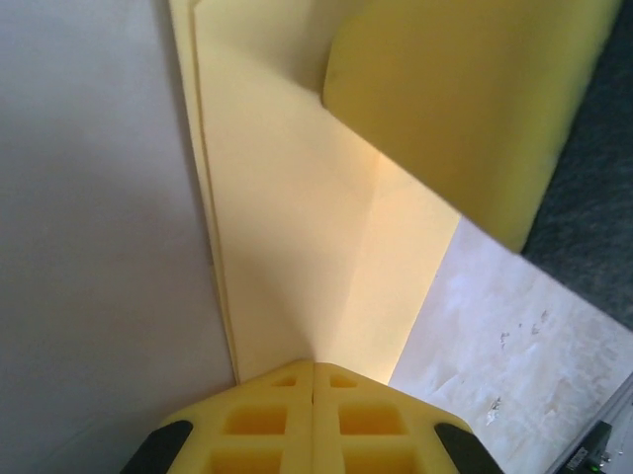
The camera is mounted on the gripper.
The surface at (x=164, y=318) from the surface at (x=69, y=456), distance (millimetres)? No need to be exact. Return JSON. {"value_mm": 26}
The surface at (x=611, y=373) from the surface at (x=531, y=445), distance (millimetres)? No need to be exact. Return JSON. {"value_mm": 200}
The surface at (x=422, y=97) from the surface at (x=283, y=278), distance (millimetres)? No need to be exact. Return JSON. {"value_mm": 46}
What's the distance to the surface at (x=611, y=373) from the camera position (millimetres)? No need to be exact. Return JSON. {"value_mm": 377}
Camera distance of the surface at (x=531, y=445) (millimetres)? No need to be exact. Return JSON. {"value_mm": 248}
Say which is nearer to the lens: the surface at (x=424, y=325) or the surface at (x=422, y=97). Return JSON. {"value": "surface at (x=422, y=97)"}
